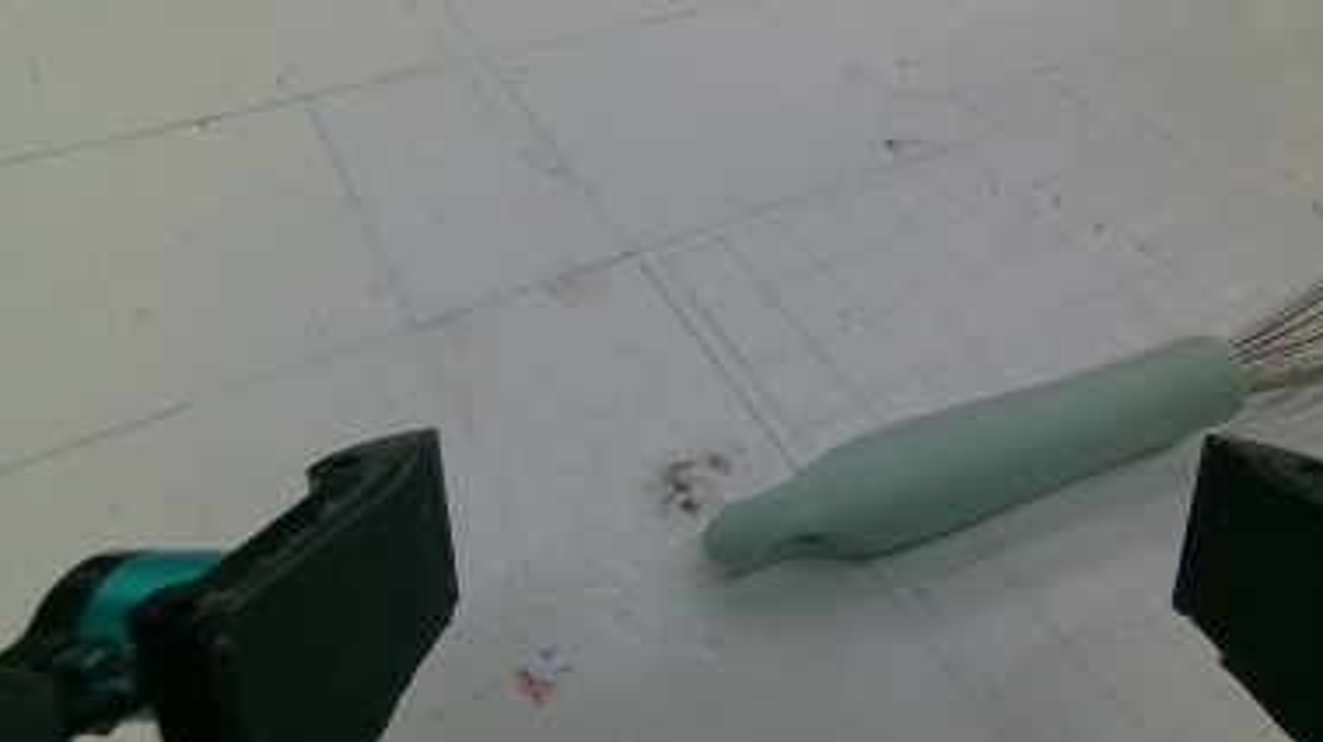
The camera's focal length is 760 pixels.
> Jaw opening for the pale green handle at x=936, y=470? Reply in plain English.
The pale green handle at x=936, y=470: about 2.4 centimetres.
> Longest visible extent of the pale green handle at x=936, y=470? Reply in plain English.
Somewhere around 12.7 centimetres.
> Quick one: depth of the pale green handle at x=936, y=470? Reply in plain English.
15.9 centimetres from the camera.
